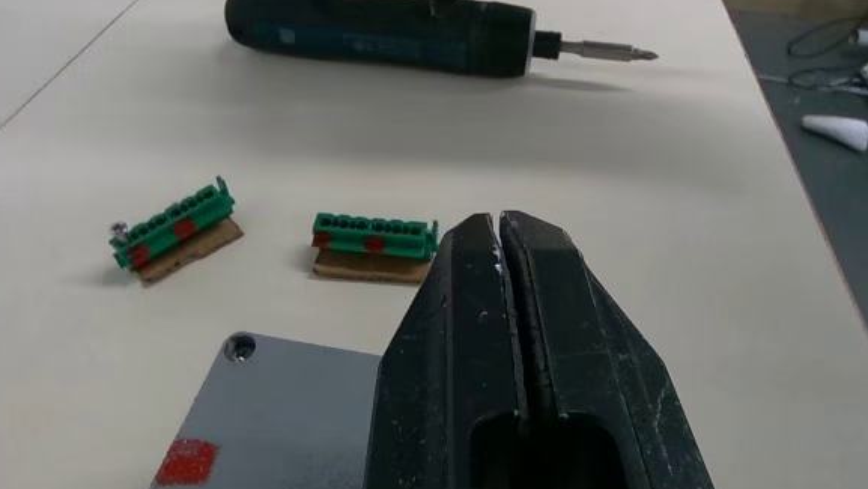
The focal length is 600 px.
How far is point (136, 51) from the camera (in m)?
0.34
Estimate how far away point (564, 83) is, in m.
0.32
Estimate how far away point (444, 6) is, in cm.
28.4
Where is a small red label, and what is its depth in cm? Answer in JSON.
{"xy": [190, 458], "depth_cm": 12.1}
